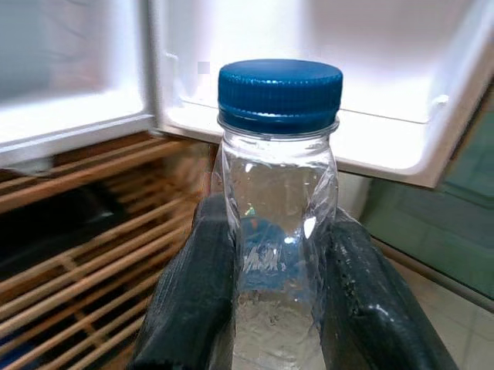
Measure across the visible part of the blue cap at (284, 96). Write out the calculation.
True size ≈ 2.7 cm
Edge pixels: (218, 96), (340, 96)
Size in the image = 340 - 218 = 122 px
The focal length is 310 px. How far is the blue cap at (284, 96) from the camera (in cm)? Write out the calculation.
Distance = focal length · true size / size in the image = 310 · 2.7 / 122 = 6.9 cm
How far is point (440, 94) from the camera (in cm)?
31.0
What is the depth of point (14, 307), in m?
0.425
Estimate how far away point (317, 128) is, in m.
0.069
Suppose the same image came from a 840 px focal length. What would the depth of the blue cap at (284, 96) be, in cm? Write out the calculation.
Distance = focal length · true size / size in the image = 840 · 2.7 / 122 = 18.6 cm
